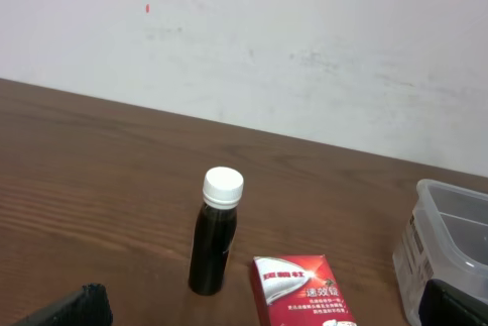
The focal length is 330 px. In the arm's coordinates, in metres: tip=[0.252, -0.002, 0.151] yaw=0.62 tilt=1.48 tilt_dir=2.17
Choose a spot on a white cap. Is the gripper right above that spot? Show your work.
White cap: pixel (225, 180)
Where the gripper would land: below the picture
Gap right in the picture ≈ -0.012 m
Gap up in the picture ≈ 0.141 m
Picture right, in the arm's axes = (cos(yaw), sin(yaw)) = (cos(0.62), sin(0.62)) = (0.814, 0.581)
Picture up, in the arm's axes = (-sin(yaw), cos(yaw)) = (-0.581, 0.814)
Move = gap right * picture right + gap up * picture up = -0.012 * (0.814, 0.581) + 0.141 * (-0.581, 0.814) = (-0.092, 0.108) m
Target = tip + move = (0.252, -0.002) + (-0.092, 0.108) = (0.160, 0.106) m
Distance to move = sqrt((-0.092)^2 + 0.108^2) = 0.142 m
Lined up (within 0.02 m)? 0.142 >= 0.02, so no
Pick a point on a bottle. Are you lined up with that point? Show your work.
Bottle: pixel (216, 226)
Where the gripper would land: below the picture
Gap right in the picture ≈ -0.012 m
Gap up in the picture ≈ 0.133 m
Picture right, in the arm's axes = (cos(yaw), sin(yaw)) = (cos(0.62), sin(0.62)) = (0.814, 0.581)
Picture up, in the arm's axes = (-sin(yaw), cos(yaw)) = (-0.581, 0.814)
Move = gap right * picture right + gap up * picture up = -0.012 * (0.814, 0.581) + 0.133 * (-0.581, 0.814) = (-0.087, 0.101) m
Target = tip + move = (0.252, -0.002) + (-0.087, 0.101) = (0.165, 0.099) m
Distance to move = sqrt((-0.087)^2 + 0.101^2) = 0.133 m
Lined up (within 0.02 m)? 0.133 >= 0.02, so no
